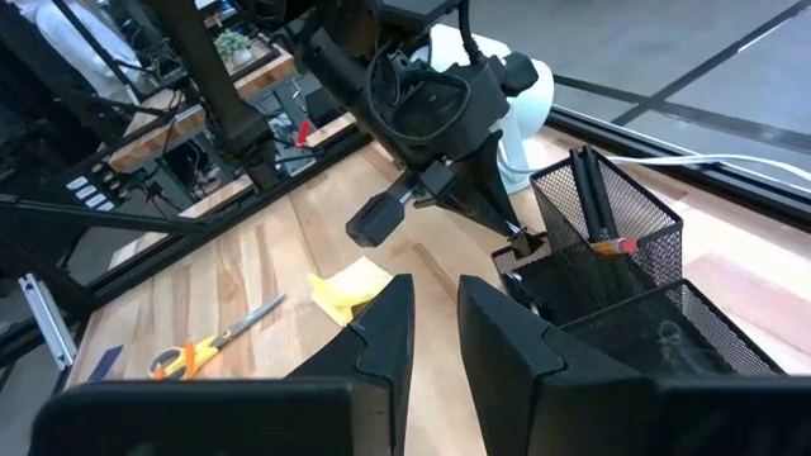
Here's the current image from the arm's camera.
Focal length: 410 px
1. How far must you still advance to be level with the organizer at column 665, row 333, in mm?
147 mm
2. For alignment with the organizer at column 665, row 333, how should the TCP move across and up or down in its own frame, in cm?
right by 17.3 cm, then down by 11.7 cm
